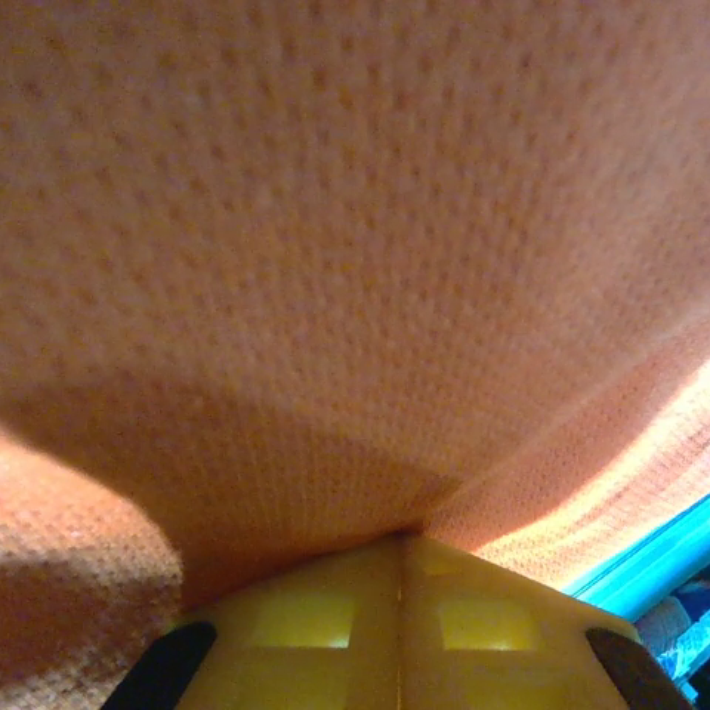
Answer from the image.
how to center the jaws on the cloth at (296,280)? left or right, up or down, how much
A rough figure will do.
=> left 1cm / up 6cm
